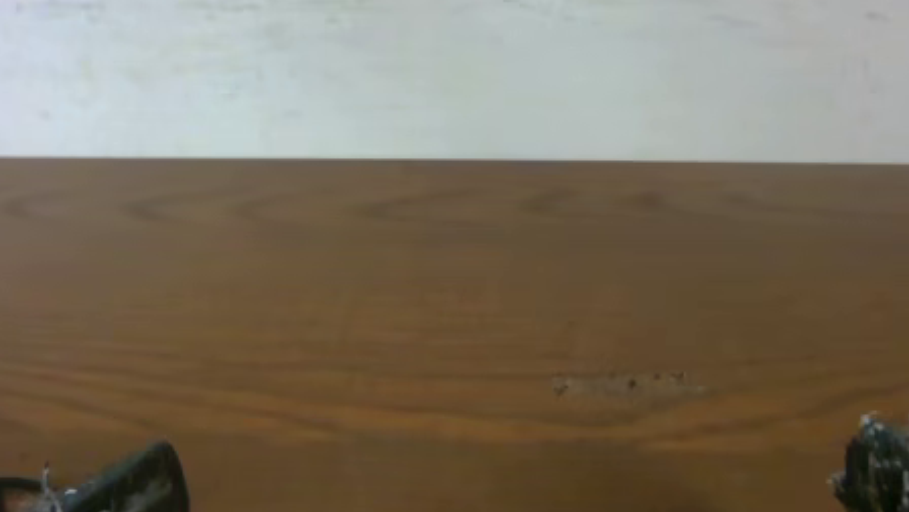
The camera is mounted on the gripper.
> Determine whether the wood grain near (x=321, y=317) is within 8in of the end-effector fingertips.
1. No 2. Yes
1.
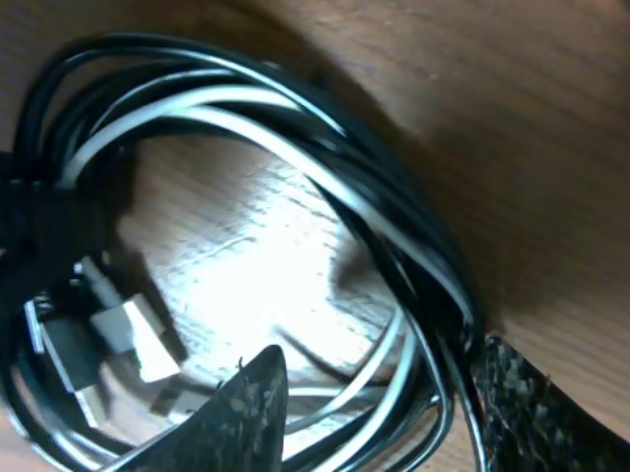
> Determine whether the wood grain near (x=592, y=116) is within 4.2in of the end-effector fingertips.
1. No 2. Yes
2.
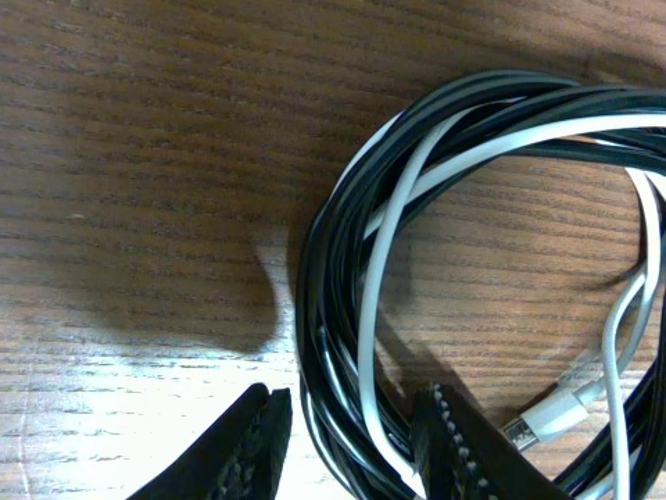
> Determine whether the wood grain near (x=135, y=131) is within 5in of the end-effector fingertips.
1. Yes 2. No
1.
